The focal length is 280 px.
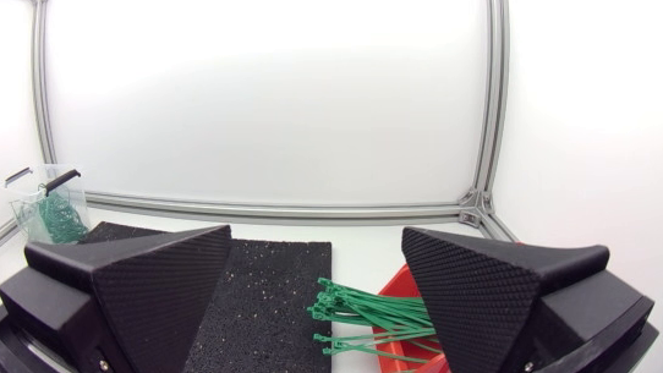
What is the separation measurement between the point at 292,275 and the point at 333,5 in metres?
0.526

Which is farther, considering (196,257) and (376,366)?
(376,366)

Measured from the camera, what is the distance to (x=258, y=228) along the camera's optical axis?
2.019 feet

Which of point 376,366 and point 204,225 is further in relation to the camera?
point 204,225

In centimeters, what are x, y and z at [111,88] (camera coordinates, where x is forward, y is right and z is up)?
(53.5, -58.5, 24.7)

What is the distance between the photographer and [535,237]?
16.78 inches

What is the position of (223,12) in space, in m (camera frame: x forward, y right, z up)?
(0.478, -0.231, 0.369)

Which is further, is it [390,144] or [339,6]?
[390,144]

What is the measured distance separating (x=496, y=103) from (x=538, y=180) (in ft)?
0.653

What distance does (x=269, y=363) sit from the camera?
29.7cm

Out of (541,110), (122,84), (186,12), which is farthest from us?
(122,84)

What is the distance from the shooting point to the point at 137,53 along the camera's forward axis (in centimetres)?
50.3

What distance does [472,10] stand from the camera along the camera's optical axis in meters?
0.469

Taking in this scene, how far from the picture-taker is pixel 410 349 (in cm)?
30.3

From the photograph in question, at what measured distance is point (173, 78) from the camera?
53.6 centimetres

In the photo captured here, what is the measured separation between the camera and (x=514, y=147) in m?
0.495

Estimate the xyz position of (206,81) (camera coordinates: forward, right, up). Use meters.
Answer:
(0.542, -0.279, 0.230)

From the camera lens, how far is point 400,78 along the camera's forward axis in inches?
21.39

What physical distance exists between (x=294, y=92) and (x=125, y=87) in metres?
0.455

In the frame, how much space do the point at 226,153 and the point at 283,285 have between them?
340 mm

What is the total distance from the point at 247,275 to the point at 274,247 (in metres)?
0.092

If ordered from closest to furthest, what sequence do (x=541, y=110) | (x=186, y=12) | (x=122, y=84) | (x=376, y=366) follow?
(x=376, y=366) < (x=541, y=110) < (x=186, y=12) < (x=122, y=84)

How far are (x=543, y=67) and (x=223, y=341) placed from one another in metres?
0.680
